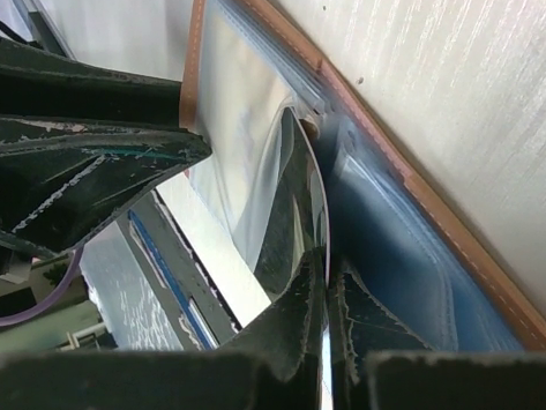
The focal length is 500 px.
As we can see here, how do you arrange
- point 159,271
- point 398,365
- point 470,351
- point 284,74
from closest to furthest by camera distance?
point 398,365 → point 470,351 → point 284,74 → point 159,271

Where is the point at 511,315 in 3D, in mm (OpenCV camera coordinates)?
(49, 23, 97)

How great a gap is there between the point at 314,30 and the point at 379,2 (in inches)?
1.07

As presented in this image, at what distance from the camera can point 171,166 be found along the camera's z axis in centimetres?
19.5

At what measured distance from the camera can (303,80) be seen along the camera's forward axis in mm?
134

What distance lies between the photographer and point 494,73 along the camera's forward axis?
0.089m

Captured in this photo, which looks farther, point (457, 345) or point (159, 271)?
point (159, 271)

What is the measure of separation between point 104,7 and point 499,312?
0.959ft

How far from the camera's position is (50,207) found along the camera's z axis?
204mm

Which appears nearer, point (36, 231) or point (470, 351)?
point (470, 351)

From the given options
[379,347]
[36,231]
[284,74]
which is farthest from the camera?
[36,231]

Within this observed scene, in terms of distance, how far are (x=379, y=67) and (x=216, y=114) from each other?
0.273 feet

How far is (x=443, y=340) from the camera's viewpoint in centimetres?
11.1

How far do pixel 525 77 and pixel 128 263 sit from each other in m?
0.451

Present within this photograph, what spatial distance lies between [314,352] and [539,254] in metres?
0.050

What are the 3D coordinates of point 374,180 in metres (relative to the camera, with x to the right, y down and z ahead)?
(0.025, -0.006, 0.120)

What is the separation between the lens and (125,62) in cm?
30.7

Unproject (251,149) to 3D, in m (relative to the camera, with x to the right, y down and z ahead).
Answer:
(-0.007, -0.019, 0.170)

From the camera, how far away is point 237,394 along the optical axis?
33 mm

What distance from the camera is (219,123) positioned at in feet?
0.611

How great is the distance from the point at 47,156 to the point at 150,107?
4.1 centimetres

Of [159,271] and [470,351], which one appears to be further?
[159,271]

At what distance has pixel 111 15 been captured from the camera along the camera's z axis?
0.990 ft
